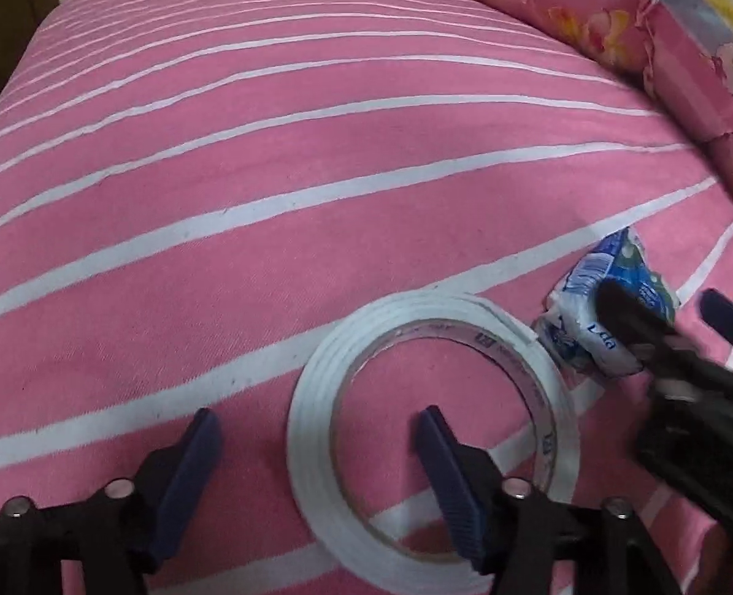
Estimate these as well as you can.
Question: Which one's nearer, the spot at pixel (x=69, y=82) or the spot at pixel (x=633, y=325)? Format: JSON
Answer: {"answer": "spot at pixel (x=633, y=325)"}

Question: i need the depth for the spot at pixel (x=621, y=177)
Measure in millimetres. Format: JSON
Answer: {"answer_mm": 239}

Question: Camera-to-spot at pixel (x=306, y=158) range in millimetres? Format: JSON
Answer: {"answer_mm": 172}

